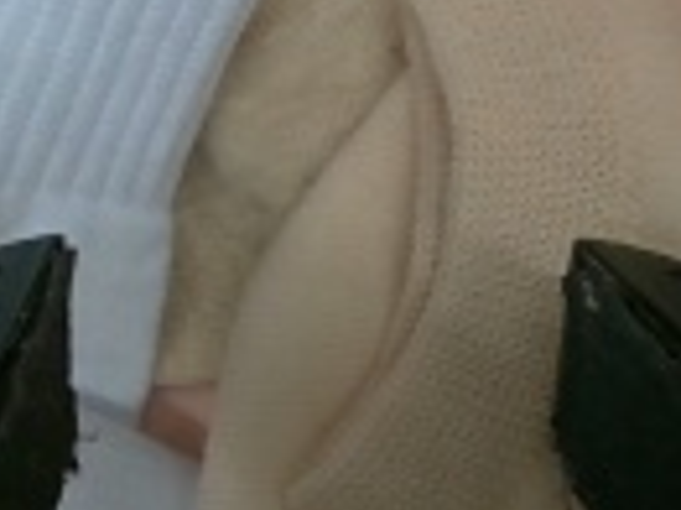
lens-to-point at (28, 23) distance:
115 mm
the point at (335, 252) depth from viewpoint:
125 mm
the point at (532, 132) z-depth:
99 mm
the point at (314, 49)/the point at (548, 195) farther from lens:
The point at (314, 49)
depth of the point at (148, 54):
119 mm
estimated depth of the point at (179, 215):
131 mm
